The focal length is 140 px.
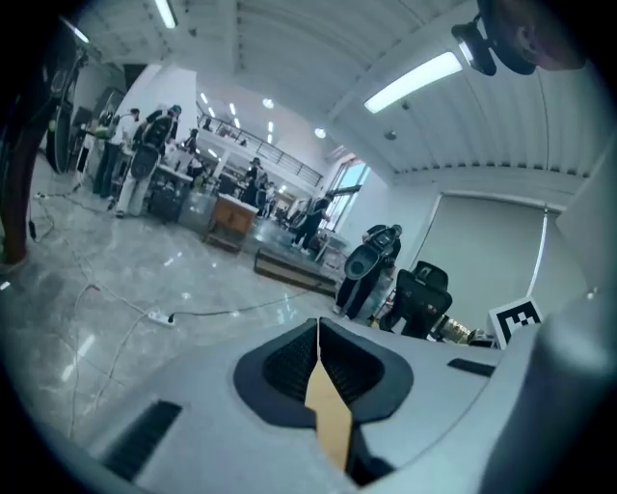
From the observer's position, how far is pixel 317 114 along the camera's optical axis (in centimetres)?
205.8

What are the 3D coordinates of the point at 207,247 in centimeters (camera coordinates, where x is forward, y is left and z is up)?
(184.1, 149.9, -0.1)

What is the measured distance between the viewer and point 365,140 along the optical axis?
237.2 centimetres

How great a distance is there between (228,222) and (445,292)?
256.9 cm

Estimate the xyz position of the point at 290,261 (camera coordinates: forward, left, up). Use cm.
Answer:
(251.7, 37.3, -25.5)

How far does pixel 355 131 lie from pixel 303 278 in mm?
2868

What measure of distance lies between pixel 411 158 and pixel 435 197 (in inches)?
33.42

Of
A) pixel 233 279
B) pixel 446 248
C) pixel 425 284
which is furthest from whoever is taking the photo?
pixel 446 248

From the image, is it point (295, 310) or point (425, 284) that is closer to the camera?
point (425, 284)

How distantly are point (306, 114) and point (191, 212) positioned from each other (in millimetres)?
2623

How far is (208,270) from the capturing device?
1.422 meters

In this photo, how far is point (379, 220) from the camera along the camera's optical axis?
10.175 ft

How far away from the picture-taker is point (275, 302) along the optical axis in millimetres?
1556

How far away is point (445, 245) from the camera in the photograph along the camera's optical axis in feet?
5.974

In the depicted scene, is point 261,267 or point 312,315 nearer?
point 312,315

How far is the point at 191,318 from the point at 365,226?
3.544 meters

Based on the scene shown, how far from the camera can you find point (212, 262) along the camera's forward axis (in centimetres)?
158.9

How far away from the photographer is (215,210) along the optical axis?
6.051 feet

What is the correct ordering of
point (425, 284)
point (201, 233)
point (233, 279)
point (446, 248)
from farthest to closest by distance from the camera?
point (201, 233), point (446, 248), point (233, 279), point (425, 284)

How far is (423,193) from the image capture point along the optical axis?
2247 mm

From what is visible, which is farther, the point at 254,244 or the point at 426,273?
the point at 254,244

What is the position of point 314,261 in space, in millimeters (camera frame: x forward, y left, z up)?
(3253, -61, -328)

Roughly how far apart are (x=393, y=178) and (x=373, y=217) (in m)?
1.043
